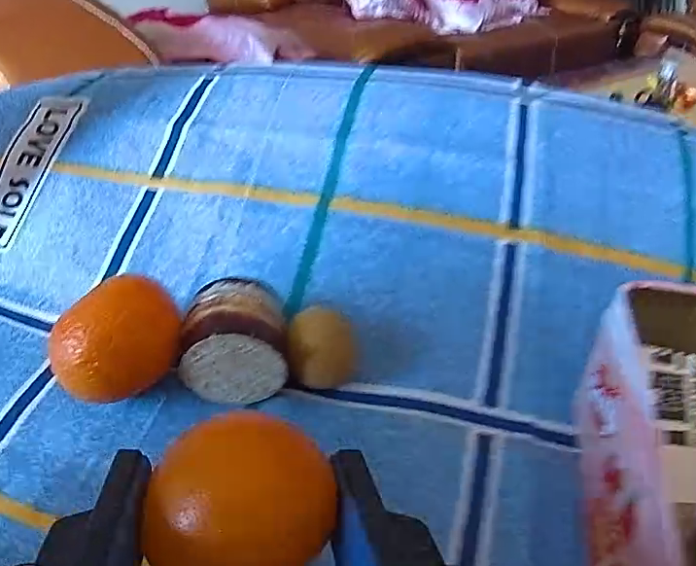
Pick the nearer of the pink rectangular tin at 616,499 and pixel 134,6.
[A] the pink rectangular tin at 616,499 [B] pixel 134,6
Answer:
[A] the pink rectangular tin at 616,499
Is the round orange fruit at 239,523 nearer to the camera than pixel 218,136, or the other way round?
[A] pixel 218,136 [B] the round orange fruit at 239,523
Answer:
[B] the round orange fruit at 239,523
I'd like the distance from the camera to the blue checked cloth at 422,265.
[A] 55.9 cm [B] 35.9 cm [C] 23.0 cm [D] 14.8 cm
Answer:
[C] 23.0 cm
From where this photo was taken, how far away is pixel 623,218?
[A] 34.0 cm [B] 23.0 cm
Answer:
[B] 23.0 cm
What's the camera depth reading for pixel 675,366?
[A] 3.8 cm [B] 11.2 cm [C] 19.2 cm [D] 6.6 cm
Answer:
[C] 19.2 cm
